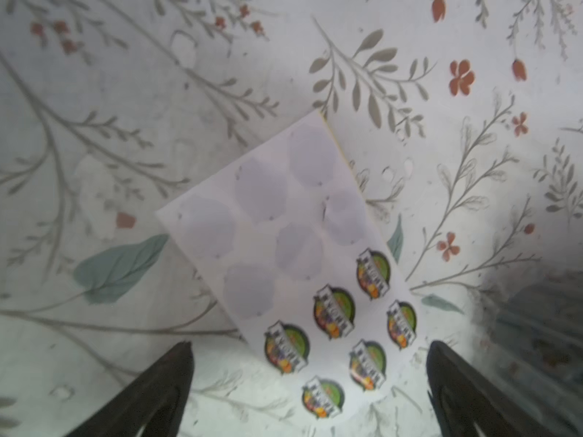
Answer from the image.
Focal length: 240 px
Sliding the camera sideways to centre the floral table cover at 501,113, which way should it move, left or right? right
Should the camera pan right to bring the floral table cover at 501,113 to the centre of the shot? yes
